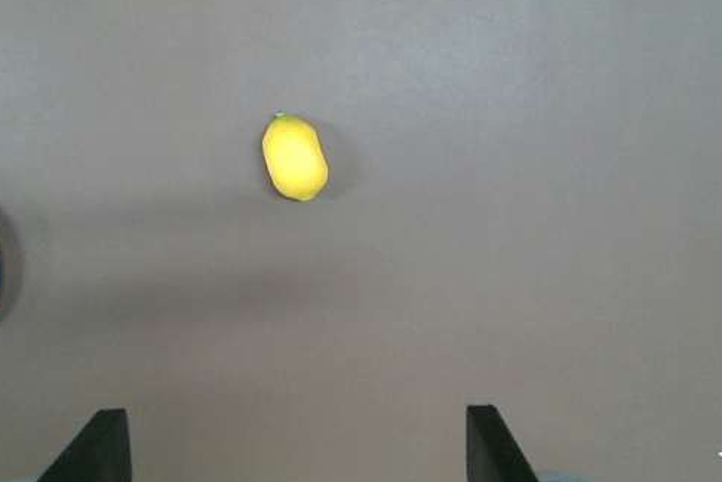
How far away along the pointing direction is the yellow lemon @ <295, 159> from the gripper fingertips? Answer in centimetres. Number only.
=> 40.2
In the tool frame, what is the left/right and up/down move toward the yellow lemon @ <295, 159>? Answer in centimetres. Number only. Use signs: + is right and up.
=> [-2.5, 5.8]
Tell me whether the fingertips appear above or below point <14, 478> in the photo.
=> above
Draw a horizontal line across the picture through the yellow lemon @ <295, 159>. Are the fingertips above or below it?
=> below
